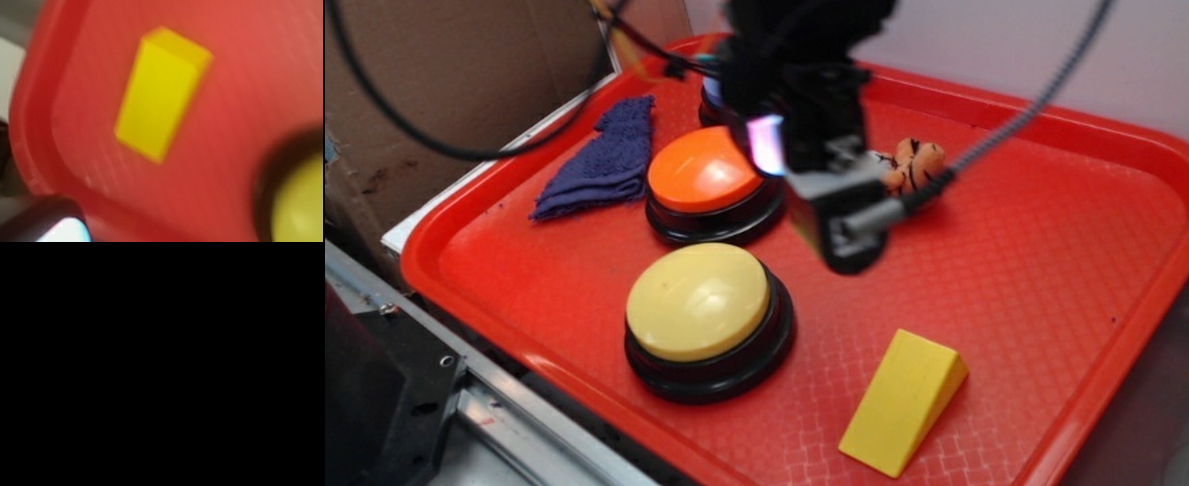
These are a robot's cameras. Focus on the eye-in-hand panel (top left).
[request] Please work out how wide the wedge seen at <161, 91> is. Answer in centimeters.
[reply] approx. 3.2 centimeters
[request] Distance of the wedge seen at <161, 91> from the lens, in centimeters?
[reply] approx. 15.3 centimeters
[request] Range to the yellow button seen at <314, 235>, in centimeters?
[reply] approx. 13.1 centimeters
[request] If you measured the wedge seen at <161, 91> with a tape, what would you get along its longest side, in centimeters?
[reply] approx. 6.5 centimeters
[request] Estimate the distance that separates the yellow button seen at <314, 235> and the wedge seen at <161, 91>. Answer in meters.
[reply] approx. 0.093 meters
